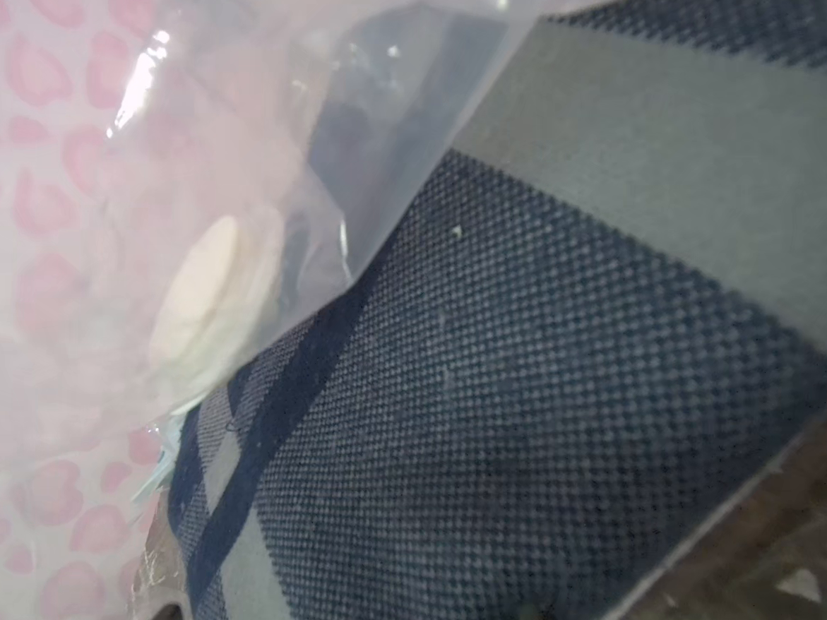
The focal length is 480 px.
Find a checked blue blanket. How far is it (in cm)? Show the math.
Location: (517, 377)
Endpoints: (436, 166), (745, 482)
Size in the image = √((745 - 436)² + (482 - 166)²) = 442 px
Actual size ≈ 8.8 cm
Distance from the camera = focal length · actual size / size in the image = 480 · 8.8 / 442 = 9.6 cm
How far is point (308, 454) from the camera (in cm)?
14.1
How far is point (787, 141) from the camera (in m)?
0.072
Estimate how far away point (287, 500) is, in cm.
14.1
